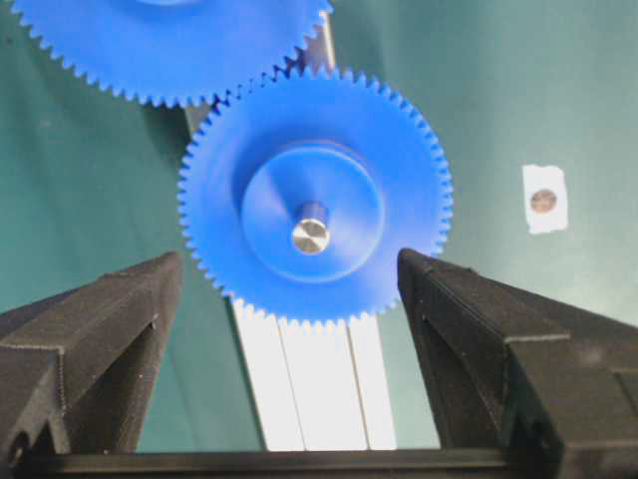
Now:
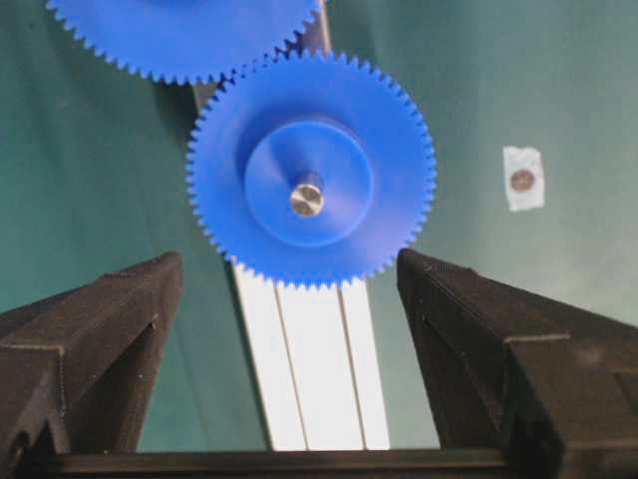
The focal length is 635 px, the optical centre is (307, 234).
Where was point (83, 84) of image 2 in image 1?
[67, 102]
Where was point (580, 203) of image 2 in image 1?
[606, 224]
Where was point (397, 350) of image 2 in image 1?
[408, 382]
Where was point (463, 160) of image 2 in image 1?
[479, 180]
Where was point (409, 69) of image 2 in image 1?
[420, 83]
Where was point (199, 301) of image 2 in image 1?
[197, 331]
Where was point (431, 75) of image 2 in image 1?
[444, 89]
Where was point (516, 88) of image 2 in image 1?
[538, 102]
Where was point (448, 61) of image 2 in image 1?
[463, 74]
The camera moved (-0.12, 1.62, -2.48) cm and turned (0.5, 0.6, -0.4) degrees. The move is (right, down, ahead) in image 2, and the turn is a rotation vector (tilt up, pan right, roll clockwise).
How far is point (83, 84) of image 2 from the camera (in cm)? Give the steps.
In image 1: (67, 102)
Lens distortion: small
With the camera's turn undone = (67, 102) rotated by (-0.5, -0.6, 0.4) degrees = (61, 106)
Disparity in x = 61 - 83 = -22 px
Pixels from centre = 61 - 307 = -246 px
Depth = (focal length × move right - pixels from centre × move ahead) / disparity = (635 × (-0.12) - (-246) × (-2.48)) / (-22) = (-76.2 - 610.08) / (-22) = -686.28 / (-22) = 31.2 cm
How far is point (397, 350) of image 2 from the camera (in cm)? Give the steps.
In image 1: (408, 382)
Lens distortion: small
With the camera's turn undone = (408, 382) rotated by (-0.5, -0.6, 0.4) degrees = (400, 388)
Disparity in y = 388 - 350 = 38 px
Pixels from centre = 388 - 234 = 154 px
Depth = (focal length × move down - pixels from centre × move ahead) / disparity = (635 × 1.62 - 154 × (-2.48)) / 38 = (1028.7 - (-381.92)) / 38 = 1410.62 / 38 = 37.1 cm
